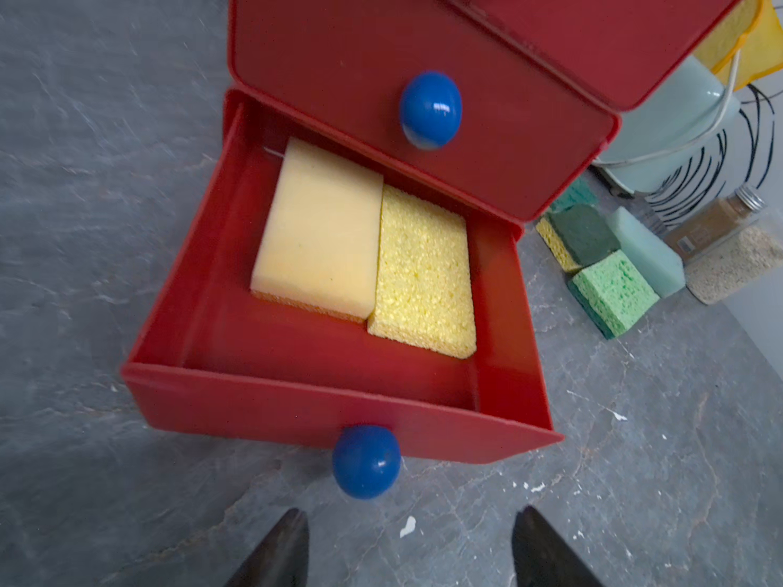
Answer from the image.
Input: What is the round blue knob at (x=431, y=100)'s position relative to the fingertips, in the tool frame? Round it. Reply in plain English.
Output: Move 0 in to the right, 4 in up and 5 in forward.
Input: How much do the fingers need to go left or right to get in line with the light green sponge at (x=608, y=287)? Round it. Reply in plain English.
Output: About 8 in to the right, I think.
Input: Would a move to the left bring the gripper in line with the red plastic drawer at (x=272, y=385)? Write 1 for yes and 0 for no.
Output: 1
Input: which way in the cam pic up or down so the jaws face the red plastic drawer at (x=272, y=385)
Reply in plain English.
Output: Nudge it up.
Input: How much more must the gripper move forward for its fingers to be level with the dark green sponge at (x=590, y=241)? Round it. Reply in plain English.
Output: 13 in more.
